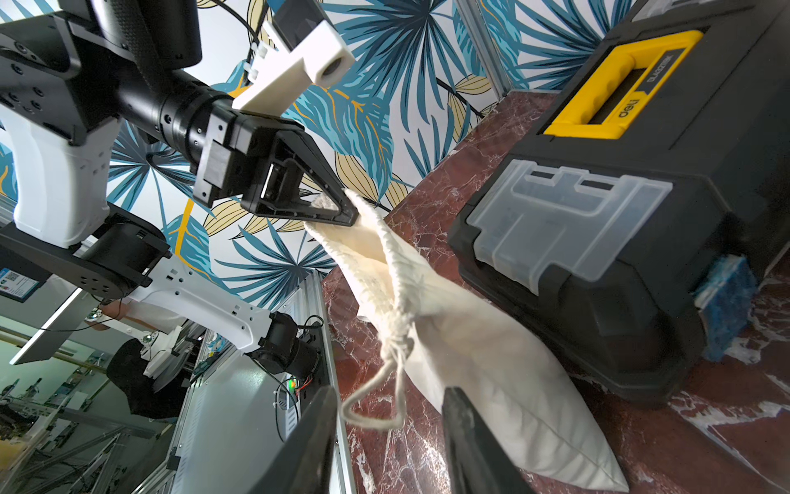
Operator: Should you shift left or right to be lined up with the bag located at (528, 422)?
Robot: Right.
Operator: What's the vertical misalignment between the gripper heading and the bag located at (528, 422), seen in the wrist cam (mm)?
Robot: Down: 97 mm.
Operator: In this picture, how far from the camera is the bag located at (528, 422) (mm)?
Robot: Around 187 mm.
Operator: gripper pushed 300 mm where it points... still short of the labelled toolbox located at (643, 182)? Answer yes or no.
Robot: No.
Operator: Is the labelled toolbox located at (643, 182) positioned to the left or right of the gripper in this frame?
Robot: Right.
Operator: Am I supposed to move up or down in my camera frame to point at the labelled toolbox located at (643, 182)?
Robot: Up.
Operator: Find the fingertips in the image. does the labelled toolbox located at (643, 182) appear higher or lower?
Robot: Higher.
